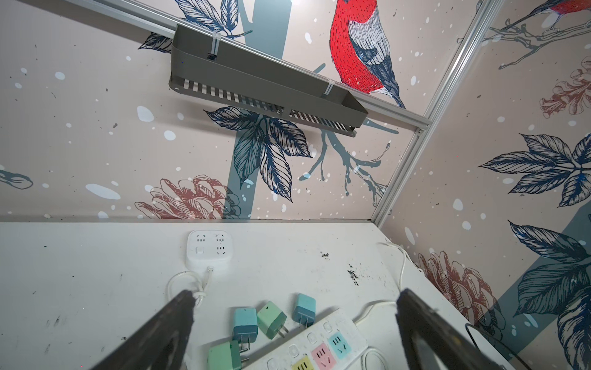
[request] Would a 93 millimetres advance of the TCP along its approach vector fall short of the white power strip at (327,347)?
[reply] yes
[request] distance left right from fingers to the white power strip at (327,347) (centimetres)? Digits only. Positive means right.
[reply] +6.1
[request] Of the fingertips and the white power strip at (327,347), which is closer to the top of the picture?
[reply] the fingertips
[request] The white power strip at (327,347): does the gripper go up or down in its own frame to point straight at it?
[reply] down
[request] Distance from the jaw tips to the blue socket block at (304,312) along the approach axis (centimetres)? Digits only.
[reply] 19.8
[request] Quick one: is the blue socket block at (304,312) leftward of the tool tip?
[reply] no
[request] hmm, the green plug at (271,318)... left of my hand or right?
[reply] left
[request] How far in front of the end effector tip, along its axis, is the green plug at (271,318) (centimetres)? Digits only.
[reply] 17.6
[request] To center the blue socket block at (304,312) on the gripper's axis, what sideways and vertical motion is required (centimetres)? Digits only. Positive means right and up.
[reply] +2.5, -31.8
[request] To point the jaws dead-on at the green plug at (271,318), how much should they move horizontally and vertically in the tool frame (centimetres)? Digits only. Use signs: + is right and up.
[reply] -3.8, -29.7
